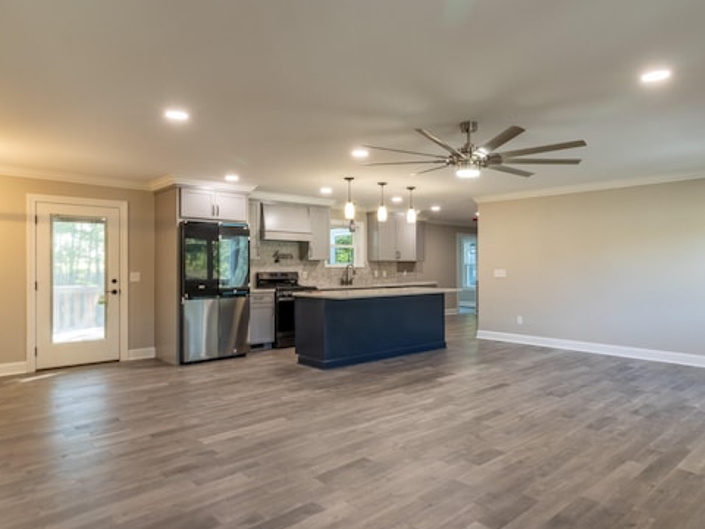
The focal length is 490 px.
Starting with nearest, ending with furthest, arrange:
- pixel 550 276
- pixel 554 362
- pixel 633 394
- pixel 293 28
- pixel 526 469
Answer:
pixel 293 28 → pixel 526 469 → pixel 633 394 → pixel 554 362 → pixel 550 276

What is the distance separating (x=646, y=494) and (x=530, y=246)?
525 cm

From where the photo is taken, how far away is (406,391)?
4783 millimetres

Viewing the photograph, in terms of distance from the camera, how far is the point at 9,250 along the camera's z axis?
5.79 m

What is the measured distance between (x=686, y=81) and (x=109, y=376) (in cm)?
604

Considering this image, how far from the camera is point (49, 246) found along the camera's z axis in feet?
19.8

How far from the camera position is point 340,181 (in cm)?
653

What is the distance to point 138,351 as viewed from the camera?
264 inches

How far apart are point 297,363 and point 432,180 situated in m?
2.98

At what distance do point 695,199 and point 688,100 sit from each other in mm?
3133

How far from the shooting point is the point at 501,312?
310 inches

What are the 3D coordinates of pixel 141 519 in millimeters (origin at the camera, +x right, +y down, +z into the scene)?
(-1054, 1280, 2472)

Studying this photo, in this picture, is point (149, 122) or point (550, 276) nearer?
point (149, 122)

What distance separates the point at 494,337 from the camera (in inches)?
313

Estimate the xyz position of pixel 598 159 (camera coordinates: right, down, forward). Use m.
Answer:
(2.66, -1.13, 5.14)

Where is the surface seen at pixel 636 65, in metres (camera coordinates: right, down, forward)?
(1.64, -1.14, 2.74)

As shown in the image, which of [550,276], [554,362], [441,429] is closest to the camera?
[441,429]

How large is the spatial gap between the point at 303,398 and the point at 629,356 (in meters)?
4.55

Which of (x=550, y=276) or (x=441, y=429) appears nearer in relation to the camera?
(x=441, y=429)

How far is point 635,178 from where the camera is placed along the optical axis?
6181mm

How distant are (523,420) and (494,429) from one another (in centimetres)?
35

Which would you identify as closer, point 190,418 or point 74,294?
point 190,418

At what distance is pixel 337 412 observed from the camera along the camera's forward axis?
13.6 feet
